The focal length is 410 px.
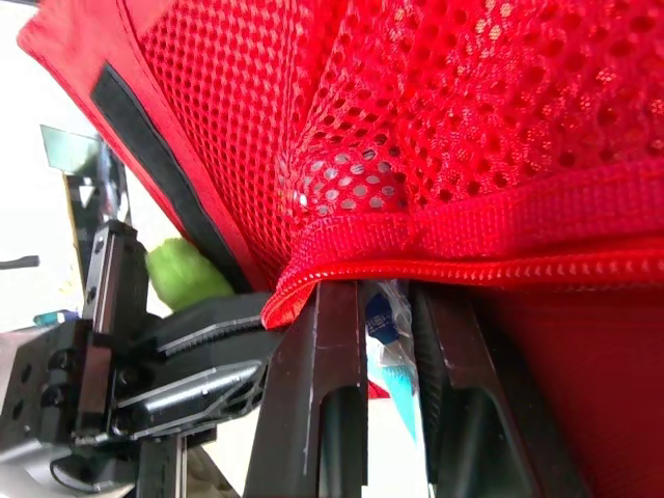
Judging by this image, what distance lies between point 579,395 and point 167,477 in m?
0.13

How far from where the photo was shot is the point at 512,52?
0.220 ft

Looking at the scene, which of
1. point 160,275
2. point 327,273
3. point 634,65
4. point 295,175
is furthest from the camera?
point 160,275

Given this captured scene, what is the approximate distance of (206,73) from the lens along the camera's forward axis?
0.424 feet

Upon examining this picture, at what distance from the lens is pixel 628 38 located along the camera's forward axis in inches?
2.26

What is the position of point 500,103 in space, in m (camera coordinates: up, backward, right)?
(0.024, -0.068, 0.028)

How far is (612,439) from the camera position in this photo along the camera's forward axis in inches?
2.48

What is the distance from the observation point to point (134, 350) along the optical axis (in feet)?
0.42

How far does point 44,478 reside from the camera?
4.68 inches

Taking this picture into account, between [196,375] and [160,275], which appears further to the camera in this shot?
[160,275]

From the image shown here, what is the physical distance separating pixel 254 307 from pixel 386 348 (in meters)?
0.04

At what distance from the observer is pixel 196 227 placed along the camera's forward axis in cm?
16.2

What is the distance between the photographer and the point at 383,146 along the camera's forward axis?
91mm

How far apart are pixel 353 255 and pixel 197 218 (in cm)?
9.9

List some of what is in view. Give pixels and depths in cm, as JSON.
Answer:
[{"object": "blue-and-white packet", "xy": [380, 316], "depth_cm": 8.3}]

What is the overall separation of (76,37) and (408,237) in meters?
0.15

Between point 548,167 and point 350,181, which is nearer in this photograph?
point 548,167

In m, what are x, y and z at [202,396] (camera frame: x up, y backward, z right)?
(-0.042, -0.111, -0.037)
